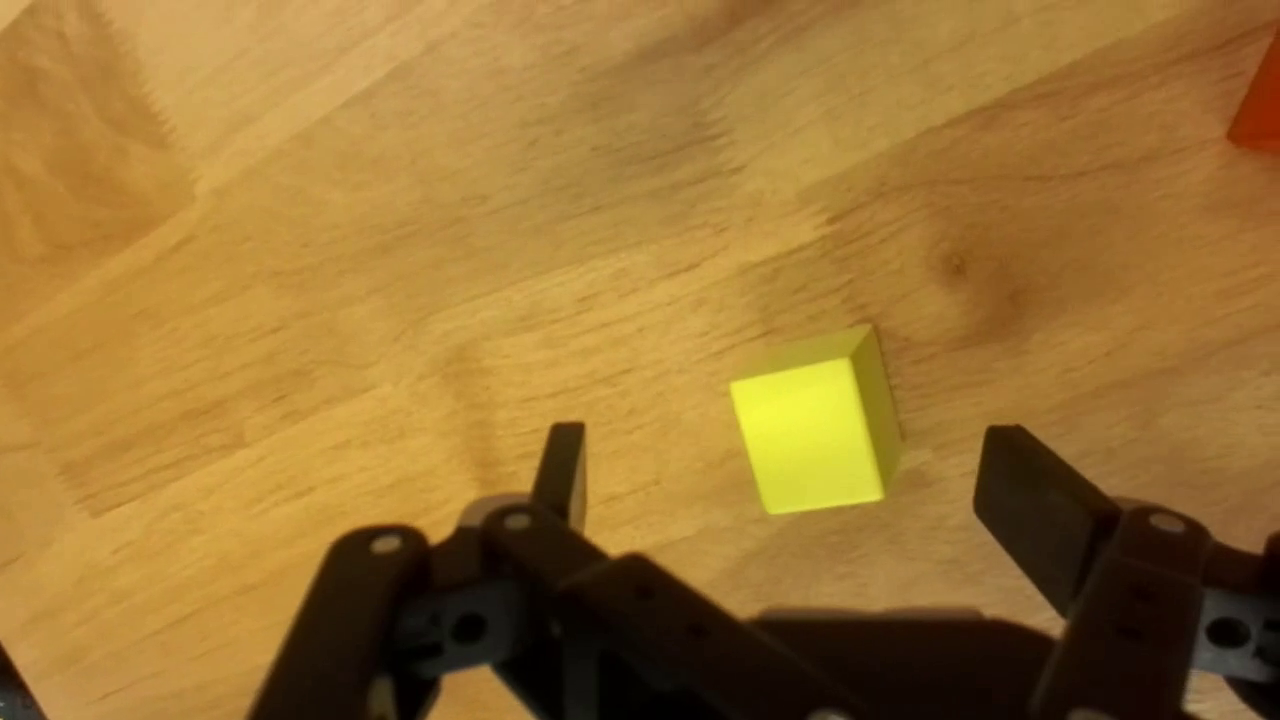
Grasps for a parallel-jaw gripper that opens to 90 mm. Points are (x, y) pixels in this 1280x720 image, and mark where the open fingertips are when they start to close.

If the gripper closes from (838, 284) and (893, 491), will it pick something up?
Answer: Yes

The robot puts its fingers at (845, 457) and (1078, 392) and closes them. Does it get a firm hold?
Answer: No

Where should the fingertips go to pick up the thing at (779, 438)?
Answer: [[720, 424], [934, 374]]

